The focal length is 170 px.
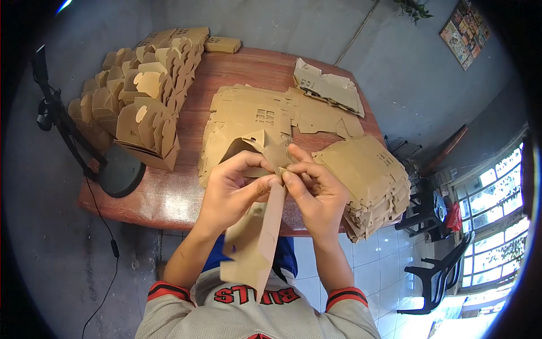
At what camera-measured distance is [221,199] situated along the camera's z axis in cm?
19.8

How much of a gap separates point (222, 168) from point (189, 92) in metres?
0.454

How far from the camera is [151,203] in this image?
0.340 m

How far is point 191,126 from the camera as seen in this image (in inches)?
17.32

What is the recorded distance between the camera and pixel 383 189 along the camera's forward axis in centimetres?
37.5

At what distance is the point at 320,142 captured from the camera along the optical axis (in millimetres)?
499

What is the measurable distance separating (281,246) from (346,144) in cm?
37.7

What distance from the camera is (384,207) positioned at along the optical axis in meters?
0.394

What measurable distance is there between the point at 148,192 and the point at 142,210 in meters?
0.046

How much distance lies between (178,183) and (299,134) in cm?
35.5

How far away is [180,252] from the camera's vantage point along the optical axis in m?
0.242

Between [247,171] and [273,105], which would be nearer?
[247,171]

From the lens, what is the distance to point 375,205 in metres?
0.366

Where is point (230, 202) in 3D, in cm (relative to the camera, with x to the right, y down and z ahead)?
(-4.5, 3.0, 19.9)

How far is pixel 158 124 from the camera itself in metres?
0.257

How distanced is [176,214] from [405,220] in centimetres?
176.0

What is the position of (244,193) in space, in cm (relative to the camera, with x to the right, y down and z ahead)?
(-3.0, 2.0, 20.4)

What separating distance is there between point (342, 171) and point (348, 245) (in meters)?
1.005

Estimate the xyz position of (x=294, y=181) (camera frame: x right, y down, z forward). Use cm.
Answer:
(3.0, 0.6, 20.8)
